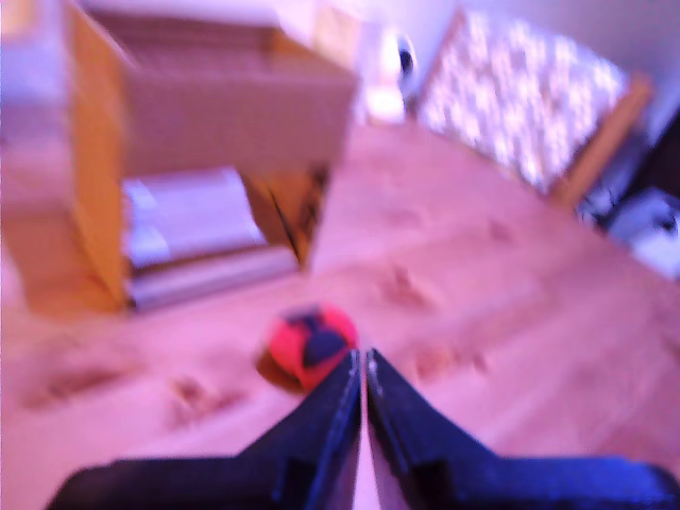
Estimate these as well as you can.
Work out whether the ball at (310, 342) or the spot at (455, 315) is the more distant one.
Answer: The spot at (455, 315)
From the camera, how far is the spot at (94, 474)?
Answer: Around 5.5 cm
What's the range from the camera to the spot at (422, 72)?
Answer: Around 82.3 cm
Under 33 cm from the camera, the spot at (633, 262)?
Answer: No
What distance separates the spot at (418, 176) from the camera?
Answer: Around 55.2 cm
